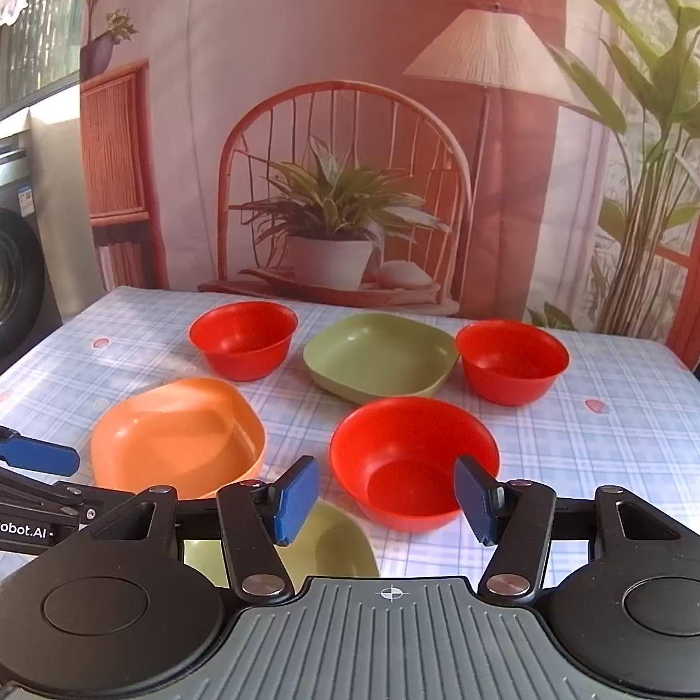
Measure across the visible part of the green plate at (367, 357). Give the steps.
Actual span: about 16.0 cm
Edge pixels: (306, 365), (455, 347)
Span in the image = sqrt((455 - 306)^2 + (365 - 347)^2) = 150 px
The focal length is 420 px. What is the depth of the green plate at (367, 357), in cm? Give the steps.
Depth = focal length * actual span / span in the image = 420 * 16.0 / 150 = 44.8 cm
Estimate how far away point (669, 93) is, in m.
0.42
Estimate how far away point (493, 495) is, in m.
0.09
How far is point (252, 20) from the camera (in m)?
0.45
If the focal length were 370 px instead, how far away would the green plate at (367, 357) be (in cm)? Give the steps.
Depth = focal length * actual span / span in the image = 370 * 16.0 / 150 = 39.5 cm
